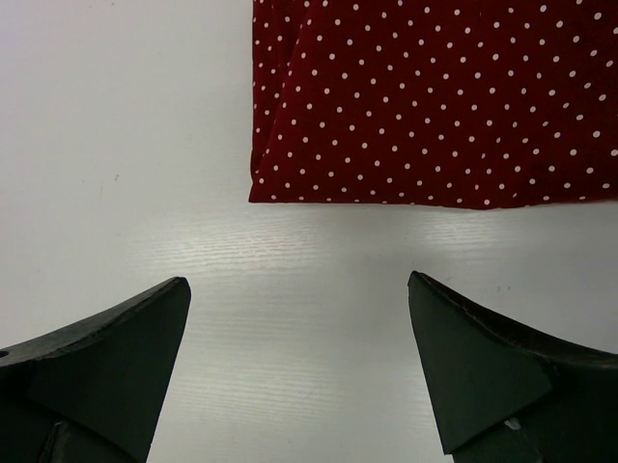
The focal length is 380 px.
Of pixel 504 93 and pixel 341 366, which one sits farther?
pixel 341 366

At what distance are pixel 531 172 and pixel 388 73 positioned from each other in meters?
0.095

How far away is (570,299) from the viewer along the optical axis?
24.8 cm

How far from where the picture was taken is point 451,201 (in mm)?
222

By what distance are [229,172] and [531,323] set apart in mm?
248

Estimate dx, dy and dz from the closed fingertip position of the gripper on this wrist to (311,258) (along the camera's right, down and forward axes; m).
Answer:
(0.005, 0.000, 0.144)

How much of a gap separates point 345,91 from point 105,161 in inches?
9.53

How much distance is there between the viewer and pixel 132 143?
334 mm

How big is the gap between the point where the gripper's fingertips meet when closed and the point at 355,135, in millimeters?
104

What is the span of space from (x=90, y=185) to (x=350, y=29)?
27.1cm

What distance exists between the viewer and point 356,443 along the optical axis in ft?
0.928

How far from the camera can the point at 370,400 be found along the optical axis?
281mm

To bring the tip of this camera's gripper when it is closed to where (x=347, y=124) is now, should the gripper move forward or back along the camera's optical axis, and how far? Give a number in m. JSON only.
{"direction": "forward", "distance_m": 0.065}

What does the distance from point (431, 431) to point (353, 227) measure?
0.513 ft

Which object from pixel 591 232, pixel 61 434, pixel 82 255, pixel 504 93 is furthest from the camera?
pixel 82 255

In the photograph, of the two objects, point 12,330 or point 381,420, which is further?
point 12,330

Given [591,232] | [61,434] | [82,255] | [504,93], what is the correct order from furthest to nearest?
[82,255]
[591,232]
[504,93]
[61,434]

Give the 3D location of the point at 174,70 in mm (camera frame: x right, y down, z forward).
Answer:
(-117, -140, 324)

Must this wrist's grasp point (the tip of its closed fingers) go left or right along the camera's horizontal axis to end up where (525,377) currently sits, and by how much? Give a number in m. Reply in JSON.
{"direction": "right", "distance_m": 0.044}

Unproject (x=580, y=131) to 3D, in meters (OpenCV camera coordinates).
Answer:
(0.138, -0.052, 0.192)

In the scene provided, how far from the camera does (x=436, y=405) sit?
0.386 ft

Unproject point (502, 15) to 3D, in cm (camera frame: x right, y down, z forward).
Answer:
(10.4, -11.8, 20.4)

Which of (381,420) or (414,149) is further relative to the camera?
(381,420)

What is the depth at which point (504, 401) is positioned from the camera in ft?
0.249

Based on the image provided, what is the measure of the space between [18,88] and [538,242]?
47.5 cm

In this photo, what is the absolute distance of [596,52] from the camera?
191 millimetres

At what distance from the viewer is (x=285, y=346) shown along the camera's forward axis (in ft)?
0.975
